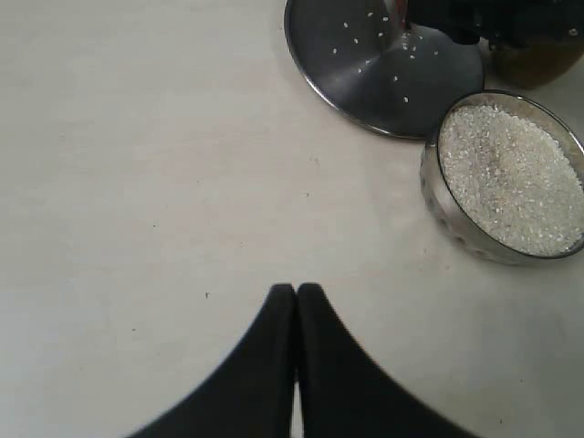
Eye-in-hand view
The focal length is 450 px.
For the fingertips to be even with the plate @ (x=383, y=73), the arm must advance 339 mm.
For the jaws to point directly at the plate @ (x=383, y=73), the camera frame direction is up.
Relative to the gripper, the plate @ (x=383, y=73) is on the right.
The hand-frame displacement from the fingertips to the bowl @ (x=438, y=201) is 106 mm to the right, 44 mm down and 204 mm forward.
